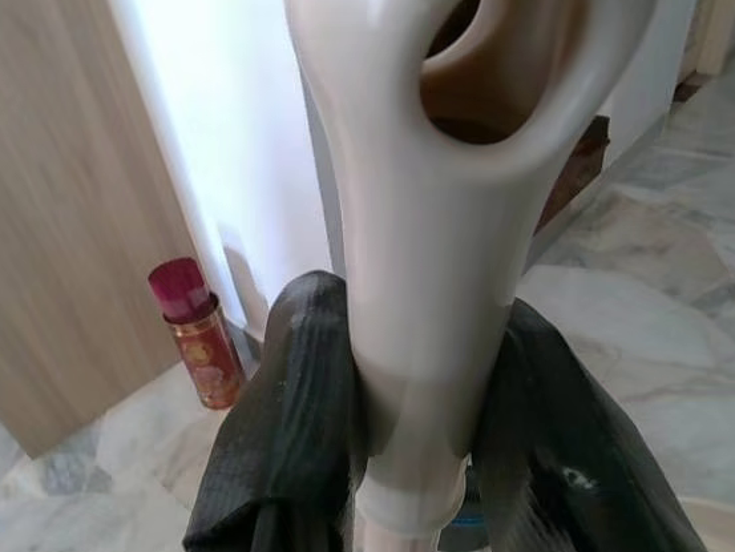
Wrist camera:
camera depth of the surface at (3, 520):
96.2cm
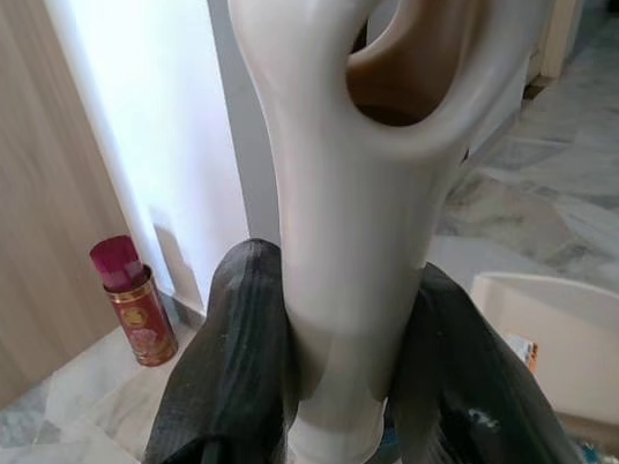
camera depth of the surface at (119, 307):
99.9cm
